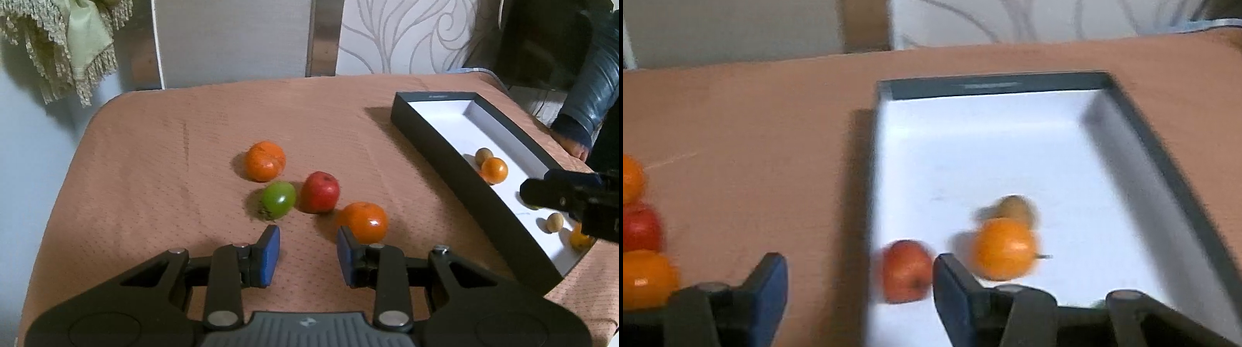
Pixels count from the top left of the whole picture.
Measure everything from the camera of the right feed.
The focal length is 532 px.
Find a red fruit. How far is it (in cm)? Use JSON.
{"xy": [905, 270], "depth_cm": 24.4}
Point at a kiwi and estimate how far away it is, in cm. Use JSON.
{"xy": [1016, 208], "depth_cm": 27.7}
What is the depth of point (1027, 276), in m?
0.263
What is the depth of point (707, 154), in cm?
39.6
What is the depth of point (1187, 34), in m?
0.527
